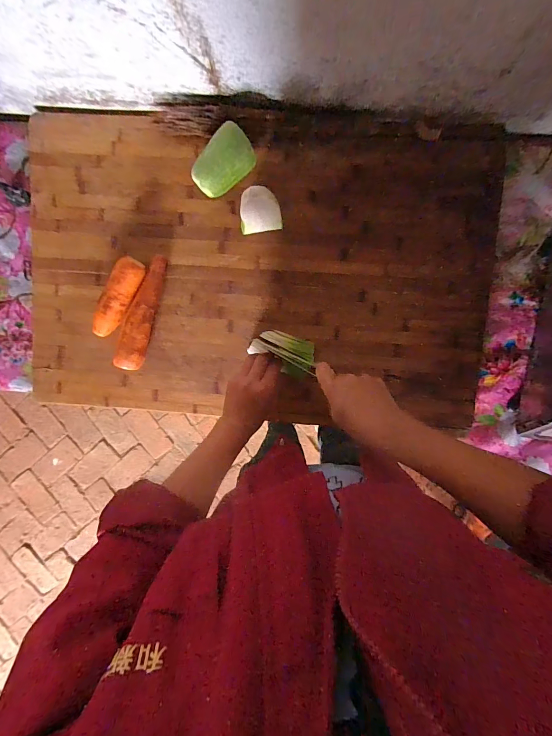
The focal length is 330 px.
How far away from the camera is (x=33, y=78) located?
0.487 metres

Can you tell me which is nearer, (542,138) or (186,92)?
(186,92)

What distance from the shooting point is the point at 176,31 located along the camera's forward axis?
0.397 metres

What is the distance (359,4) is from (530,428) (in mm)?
624

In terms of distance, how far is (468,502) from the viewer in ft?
1.139

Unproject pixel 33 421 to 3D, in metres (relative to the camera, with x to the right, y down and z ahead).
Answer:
(-1.067, 0.232, 1.463)

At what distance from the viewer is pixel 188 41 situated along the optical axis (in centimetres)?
41.1

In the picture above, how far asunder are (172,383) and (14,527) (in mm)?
1524

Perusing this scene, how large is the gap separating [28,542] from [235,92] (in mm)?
1898

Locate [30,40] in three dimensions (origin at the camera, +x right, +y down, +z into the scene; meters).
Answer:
(-0.322, -0.431, 0.425)

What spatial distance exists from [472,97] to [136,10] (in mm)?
451

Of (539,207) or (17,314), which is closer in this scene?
(539,207)

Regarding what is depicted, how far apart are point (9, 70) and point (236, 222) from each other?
15.19 inches

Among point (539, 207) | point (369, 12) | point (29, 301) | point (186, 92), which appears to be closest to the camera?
point (369, 12)

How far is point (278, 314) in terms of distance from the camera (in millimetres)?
570

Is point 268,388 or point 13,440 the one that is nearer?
point 268,388

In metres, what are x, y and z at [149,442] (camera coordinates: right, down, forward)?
(-0.544, 0.318, 1.434)

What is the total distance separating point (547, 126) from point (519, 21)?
8.87 inches

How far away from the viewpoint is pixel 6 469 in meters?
1.495

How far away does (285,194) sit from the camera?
0.545 m

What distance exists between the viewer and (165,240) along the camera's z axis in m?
0.565

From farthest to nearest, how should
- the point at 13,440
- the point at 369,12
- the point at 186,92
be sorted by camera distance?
1. the point at 13,440
2. the point at 186,92
3. the point at 369,12

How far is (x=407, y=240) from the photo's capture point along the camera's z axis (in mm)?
547
